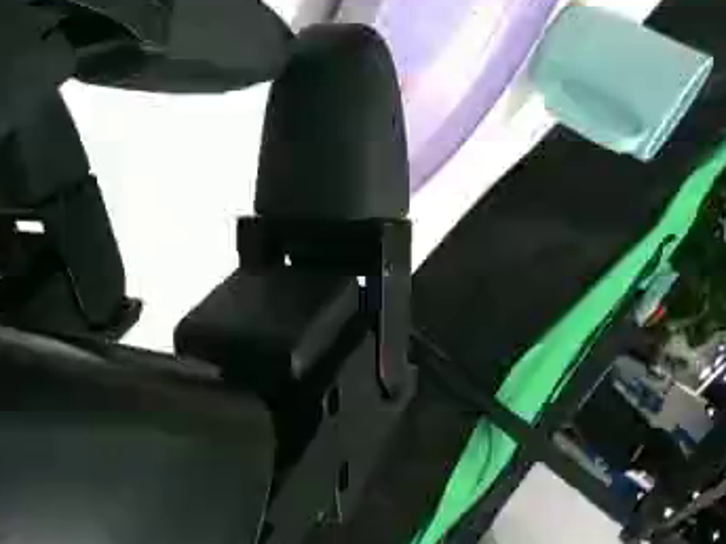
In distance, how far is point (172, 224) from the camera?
30.4 centimetres

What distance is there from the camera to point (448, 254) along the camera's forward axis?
1.024 metres

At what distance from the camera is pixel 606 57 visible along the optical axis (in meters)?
0.527

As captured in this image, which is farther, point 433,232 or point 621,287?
point 621,287

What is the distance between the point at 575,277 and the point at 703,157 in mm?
227

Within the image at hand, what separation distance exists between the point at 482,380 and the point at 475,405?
3.8 centimetres

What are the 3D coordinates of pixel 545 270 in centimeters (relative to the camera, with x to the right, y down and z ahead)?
(21.4, -0.2, 100.5)

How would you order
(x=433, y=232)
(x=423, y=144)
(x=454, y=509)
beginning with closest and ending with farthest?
(x=423, y=144), (x=433, y=232), (x=454, y=509)

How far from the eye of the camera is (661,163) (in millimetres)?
1035

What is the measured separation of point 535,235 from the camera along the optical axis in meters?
1.023

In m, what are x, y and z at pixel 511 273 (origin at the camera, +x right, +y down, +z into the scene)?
(0.175, 0.000, 1.008)

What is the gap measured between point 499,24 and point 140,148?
0.235m

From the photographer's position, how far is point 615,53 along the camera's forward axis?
52.7 centimetres

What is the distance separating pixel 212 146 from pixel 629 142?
32.3cm

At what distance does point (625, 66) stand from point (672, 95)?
0.033 m

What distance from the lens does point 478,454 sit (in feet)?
3.121

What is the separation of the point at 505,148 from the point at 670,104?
0.144 m

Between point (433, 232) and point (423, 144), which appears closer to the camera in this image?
point (423, 144)

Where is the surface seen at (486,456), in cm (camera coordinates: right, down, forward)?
(13.7, 20.8, 96.6)

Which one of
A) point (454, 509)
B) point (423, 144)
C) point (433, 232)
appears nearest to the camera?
point (423, 144)

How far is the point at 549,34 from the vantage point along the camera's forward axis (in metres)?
0.541

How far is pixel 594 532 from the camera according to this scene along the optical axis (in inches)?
65.12
